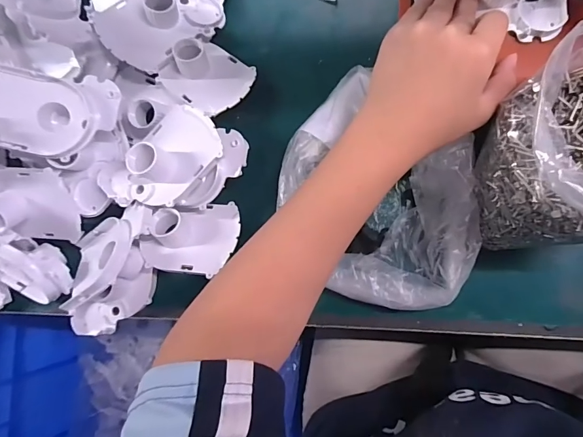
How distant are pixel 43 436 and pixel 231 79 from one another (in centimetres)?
65.3

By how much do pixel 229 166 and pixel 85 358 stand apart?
1.866 ft

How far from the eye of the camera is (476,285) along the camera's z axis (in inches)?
12.03

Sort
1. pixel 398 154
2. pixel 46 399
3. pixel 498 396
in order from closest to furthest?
pixel 398 154 < pixel 498 396 < pixel 46 399

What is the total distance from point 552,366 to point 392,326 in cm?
24.7

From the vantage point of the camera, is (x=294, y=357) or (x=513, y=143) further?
(x=294, y=357)

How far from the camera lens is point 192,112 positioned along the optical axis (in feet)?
1.09

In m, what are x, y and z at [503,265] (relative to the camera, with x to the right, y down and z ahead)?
(0.178, 0.039, 0.301)

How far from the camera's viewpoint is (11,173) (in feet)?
1.14

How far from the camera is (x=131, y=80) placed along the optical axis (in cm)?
37.7

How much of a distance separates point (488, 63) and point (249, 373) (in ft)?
0.76

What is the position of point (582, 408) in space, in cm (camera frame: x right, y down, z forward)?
(31.5, 20.5, 38.8)

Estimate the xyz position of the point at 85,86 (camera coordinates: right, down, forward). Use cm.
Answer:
(-16.1, -10.7, 32.5)

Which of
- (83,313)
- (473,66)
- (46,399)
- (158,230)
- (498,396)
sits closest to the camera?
(473,66)

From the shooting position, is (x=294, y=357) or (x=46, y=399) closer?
(x=294, y=357)

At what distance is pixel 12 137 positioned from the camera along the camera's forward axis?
12.88 inches

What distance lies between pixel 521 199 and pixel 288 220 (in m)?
0.15

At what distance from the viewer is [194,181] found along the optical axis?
325mm

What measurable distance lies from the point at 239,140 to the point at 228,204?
6.1 centimetres

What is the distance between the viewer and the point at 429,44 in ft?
0.68

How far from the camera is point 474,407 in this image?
0.26 metres

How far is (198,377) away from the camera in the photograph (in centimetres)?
23.9
